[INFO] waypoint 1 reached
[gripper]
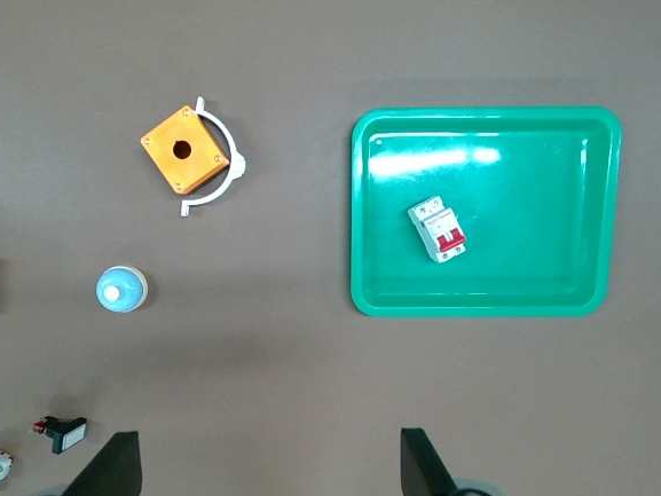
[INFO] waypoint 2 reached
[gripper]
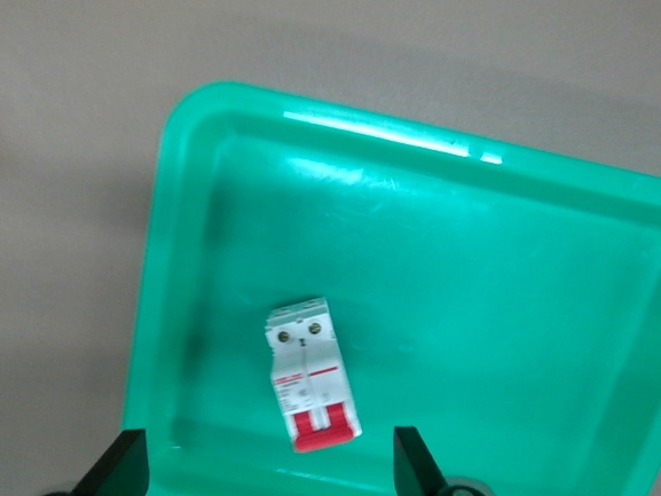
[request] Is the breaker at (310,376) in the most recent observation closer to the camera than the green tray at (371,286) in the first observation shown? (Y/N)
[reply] Y
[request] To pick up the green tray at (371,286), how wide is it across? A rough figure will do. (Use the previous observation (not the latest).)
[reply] ~332 mm
